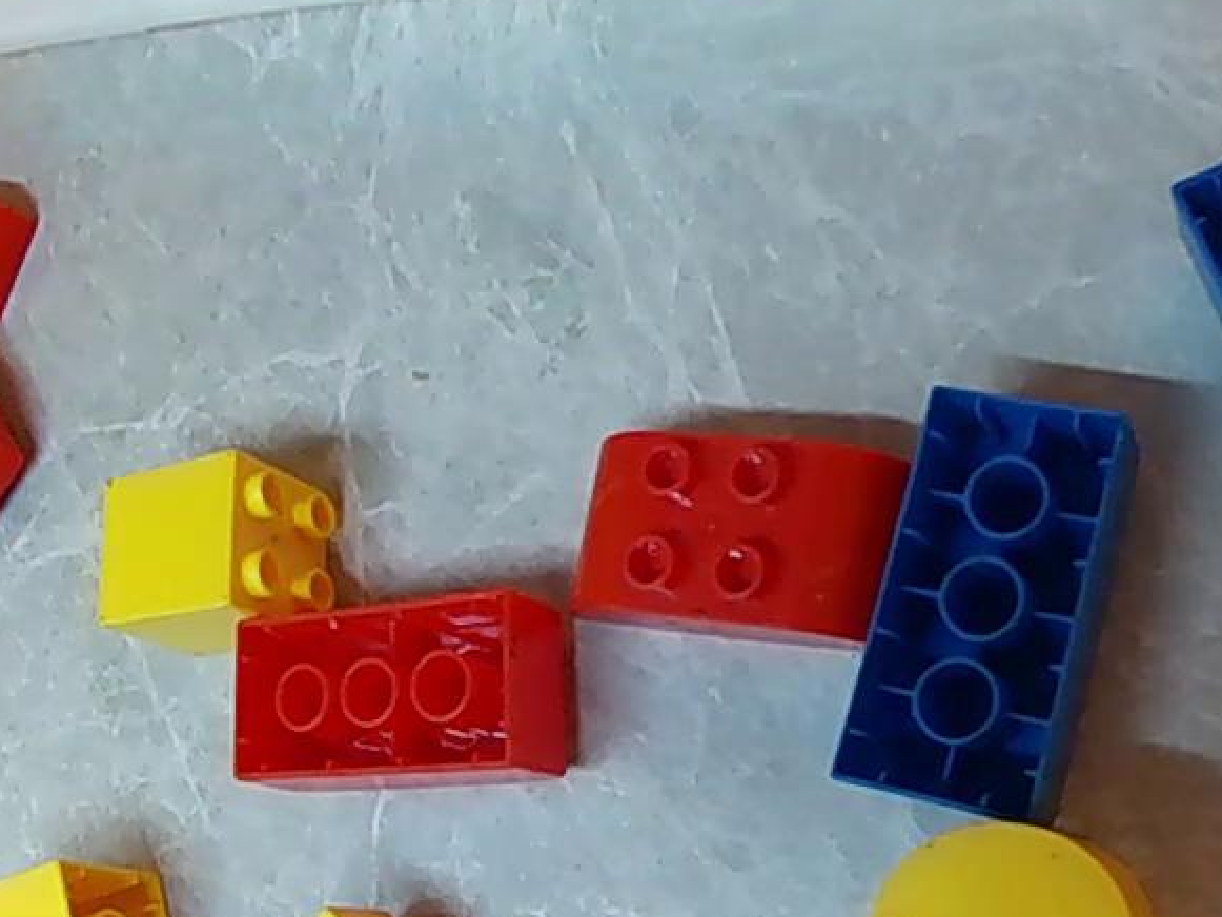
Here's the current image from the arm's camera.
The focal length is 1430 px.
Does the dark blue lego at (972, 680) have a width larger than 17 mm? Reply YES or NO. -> YES
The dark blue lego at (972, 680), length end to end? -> Estimated 64 mm.
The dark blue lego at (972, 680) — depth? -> About 212 mm from the camera.
